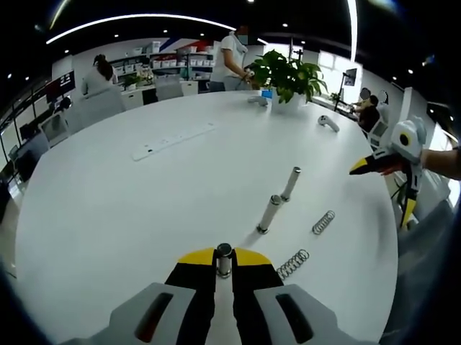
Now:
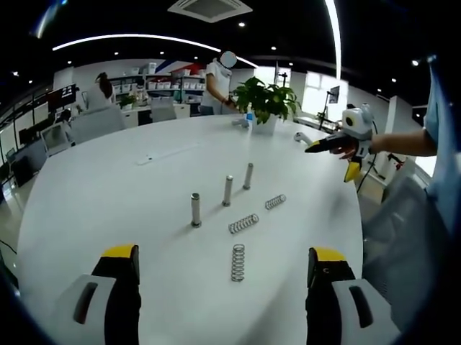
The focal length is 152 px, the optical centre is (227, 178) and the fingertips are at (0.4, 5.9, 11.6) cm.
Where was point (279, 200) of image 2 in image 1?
[327, 220]
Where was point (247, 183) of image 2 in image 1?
[288, 192]
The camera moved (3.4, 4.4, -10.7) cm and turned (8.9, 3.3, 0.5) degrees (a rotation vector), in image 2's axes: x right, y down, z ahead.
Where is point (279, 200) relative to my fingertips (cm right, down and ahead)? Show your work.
Match in image 1: (327, 220)
Lens distortion: too large to triangulate
Depth by eye ≈ 29.3 cm
Right of the camera ≈ 10.7 cm
Down from the camera ≈ 4.4 cm
From the fingertips = (right, down, depth) − fingertips = (10.7, 4.4, 29.3) − (0.4, 5.9, 11.6) = (10.3, -1.5, 17.7) cm
Would the fingertips close on that exact spot? no
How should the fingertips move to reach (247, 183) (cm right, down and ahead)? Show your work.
Match in image 1: (288, 192)
Lens distortion: small
Without the rotation = (288, 192) rotated by (-8.9, -3.3, -0.5) degrees = (280, 215)
Disparity in x = 280 − 247 = 33 px
Pixels from centre = 280 − 227 = 53 px
Depth = (focal length × move right − pixels from centre × move ahead) ÷ disparity = (152 × 3.4 − 53 × (-10.7)) ÷ 33 = (516.8 − (-567.1)) ÷ 33 = 1083.9 ÷ 33 = 32.8 cm
Right of the camera = (x − centre x) × depth ÷ focal length = (247 − 227) × 32.8 ÷ 152 = 4.3 cm
Down from the camera = (y − centre y) × depth ÷ focal length = (183 − 178) × 32.8 ÷ 152 = 1.1 cm
From the fingertips = (right, down, depth) − fingertips = (4.3, 1.1, 32.8) − (0.4, 5.9, 11.6) = (3.9, -4.8, 21.2) cm
Would the fingertips close on that exact spot? no
